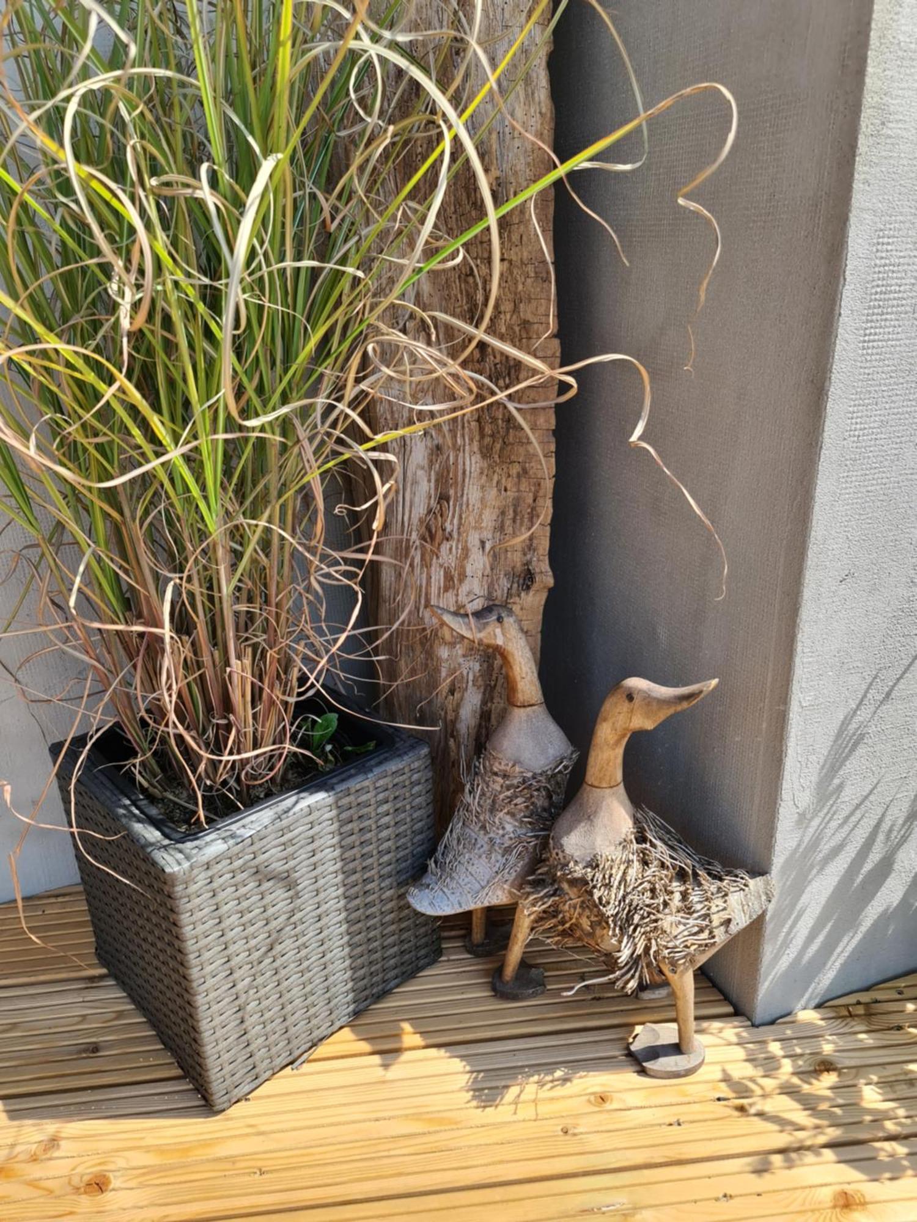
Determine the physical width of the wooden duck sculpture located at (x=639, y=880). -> 0.27 meters.
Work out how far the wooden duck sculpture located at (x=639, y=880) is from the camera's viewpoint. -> 1.72 meters.
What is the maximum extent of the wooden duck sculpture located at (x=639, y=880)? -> 0.42 meters.
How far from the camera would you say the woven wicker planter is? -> 1.71 meters.
